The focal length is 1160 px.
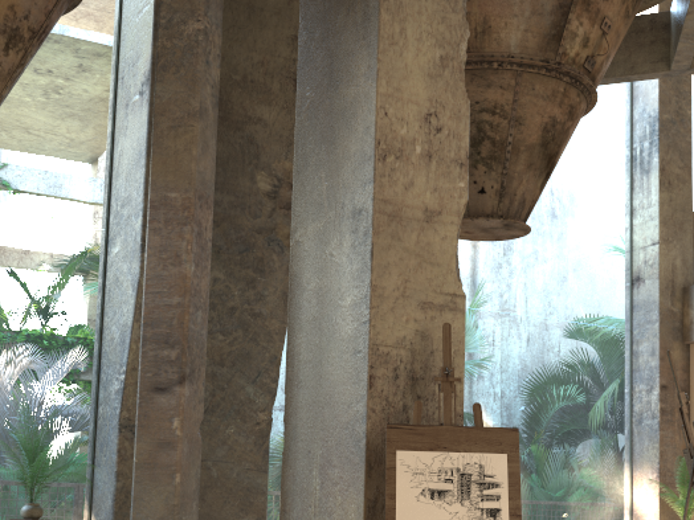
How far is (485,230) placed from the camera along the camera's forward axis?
1056cm

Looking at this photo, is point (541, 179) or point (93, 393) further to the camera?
point (93, 393)

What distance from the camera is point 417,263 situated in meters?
6.55

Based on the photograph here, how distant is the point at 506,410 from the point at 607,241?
36.6 feet

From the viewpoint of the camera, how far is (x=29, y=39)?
28.0ft

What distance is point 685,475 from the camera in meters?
13.4

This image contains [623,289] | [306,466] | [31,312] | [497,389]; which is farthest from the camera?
[623,289]

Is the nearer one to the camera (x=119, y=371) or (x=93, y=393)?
(x=119, y=371)

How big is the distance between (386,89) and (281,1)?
13.8 feet

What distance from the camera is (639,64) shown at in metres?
12.2

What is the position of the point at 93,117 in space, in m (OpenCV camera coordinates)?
(-10.62, -5.93, 50.27)

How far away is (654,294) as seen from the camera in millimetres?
14349

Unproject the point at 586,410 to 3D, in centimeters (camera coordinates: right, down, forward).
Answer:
(1145, 721, 5486)

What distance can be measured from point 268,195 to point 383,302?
398cm

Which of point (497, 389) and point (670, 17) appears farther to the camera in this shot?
point (497, 389)

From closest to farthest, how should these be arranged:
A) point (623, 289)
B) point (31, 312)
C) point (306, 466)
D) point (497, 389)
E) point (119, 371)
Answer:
point (306, 466)
point (119, 371)
point (31, 312)
point (497, 389)
point (623, 289)

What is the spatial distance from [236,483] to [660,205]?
7219 mm

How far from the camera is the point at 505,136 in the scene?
10065 mm

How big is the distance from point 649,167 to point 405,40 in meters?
8.75

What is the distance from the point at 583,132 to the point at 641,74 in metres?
47.5

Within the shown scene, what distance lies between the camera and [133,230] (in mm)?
9778

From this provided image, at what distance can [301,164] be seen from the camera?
24.4 ft

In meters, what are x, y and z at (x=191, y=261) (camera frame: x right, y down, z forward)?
(-0.98, 0.01, 7.46)
